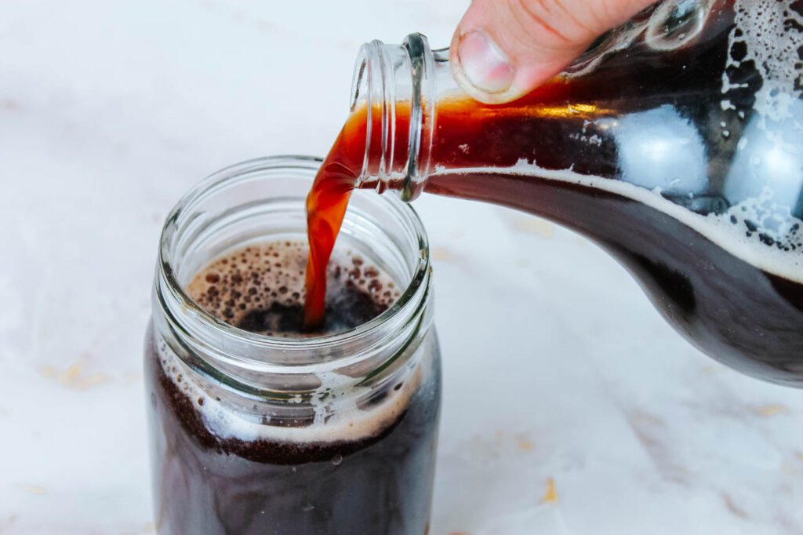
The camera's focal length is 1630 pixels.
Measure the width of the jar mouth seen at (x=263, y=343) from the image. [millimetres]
69 mm
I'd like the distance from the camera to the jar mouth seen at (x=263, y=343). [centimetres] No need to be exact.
40 cm
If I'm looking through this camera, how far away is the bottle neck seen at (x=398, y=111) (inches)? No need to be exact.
15 in
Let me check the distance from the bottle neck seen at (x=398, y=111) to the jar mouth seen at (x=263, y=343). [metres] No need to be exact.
0.07 m
